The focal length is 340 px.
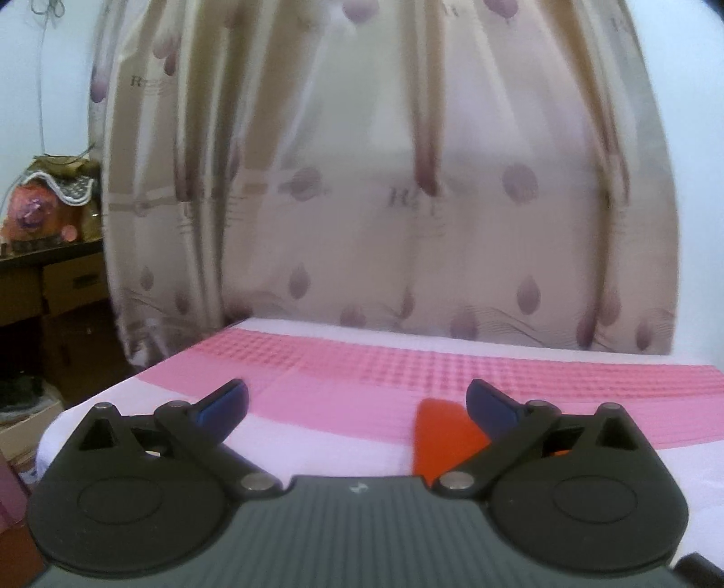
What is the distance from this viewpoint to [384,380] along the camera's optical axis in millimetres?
523

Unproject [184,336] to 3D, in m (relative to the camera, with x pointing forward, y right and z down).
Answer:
(0.939, -0.542, 0.110)

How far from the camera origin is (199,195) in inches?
28.72

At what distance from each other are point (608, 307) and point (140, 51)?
157.8 centimetres

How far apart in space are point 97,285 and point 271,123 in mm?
705

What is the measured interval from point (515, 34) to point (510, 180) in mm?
350

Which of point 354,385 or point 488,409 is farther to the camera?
point 354,385

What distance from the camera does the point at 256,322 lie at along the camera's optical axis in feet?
2.639

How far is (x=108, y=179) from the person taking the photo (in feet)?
2.580

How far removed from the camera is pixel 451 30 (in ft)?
1.765

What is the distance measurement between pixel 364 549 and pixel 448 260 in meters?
0.656

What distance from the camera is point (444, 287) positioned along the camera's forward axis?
0.678m

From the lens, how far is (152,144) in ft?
2.724

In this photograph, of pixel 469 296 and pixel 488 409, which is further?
pixel 469 296

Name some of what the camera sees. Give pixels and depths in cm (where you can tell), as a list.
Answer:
- orange garment [441, 437]
- bed [317, 403]: 45.1 cm

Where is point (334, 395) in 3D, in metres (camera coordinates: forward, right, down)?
(0.474, -0.039, 0.136)

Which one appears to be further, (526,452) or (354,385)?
(354,385)

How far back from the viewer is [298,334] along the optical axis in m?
0.729
